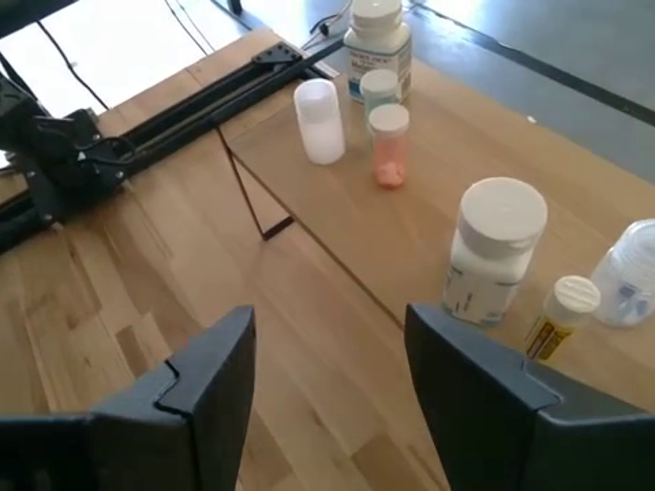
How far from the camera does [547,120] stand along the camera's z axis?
1.775 metres

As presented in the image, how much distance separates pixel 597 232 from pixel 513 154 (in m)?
0.085

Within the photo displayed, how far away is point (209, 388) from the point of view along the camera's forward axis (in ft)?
0.208

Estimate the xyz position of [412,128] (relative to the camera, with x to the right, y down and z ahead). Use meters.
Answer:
(0.072, -0.099, 0.381)

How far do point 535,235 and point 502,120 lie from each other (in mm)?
193

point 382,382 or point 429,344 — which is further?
point 382,382

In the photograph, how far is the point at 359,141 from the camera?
0.383 metres

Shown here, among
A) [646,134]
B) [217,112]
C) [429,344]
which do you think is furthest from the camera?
[646,134]

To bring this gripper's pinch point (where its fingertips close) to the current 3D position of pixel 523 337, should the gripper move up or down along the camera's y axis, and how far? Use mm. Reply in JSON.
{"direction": "down", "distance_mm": 35}

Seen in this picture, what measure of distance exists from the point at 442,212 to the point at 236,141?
19.6cm

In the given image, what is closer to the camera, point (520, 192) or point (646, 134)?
point (520, 192)

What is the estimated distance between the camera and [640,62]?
1.890m

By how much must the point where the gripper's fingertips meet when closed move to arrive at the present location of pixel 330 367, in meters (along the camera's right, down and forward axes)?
(0.000, 0.098, 0.315)

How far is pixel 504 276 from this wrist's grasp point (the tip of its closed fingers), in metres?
0.145

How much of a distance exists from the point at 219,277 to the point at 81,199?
24.5cm

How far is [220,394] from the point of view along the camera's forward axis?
68mm

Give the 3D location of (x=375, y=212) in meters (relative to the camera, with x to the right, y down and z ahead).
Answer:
(0.036, -0.025, 0.336)

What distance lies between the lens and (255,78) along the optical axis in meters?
0.696

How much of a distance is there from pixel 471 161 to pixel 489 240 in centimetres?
15.5

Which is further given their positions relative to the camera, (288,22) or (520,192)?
(288,22)

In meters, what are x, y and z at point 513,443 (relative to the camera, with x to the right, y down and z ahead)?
(0.027, 0.029, 0.066)

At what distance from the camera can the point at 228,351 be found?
76mm

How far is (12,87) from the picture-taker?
48.3cm

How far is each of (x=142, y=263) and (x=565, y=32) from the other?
7.434 feet

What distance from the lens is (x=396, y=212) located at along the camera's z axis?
13.12 inches

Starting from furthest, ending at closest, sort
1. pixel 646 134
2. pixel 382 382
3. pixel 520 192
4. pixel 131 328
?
1. pixel 646 134
2. pixel 131 328
3. pixel 382 382
4. pixel 520 192

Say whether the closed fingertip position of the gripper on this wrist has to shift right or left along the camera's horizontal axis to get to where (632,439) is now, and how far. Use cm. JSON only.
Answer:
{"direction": "right", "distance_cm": 2.8}
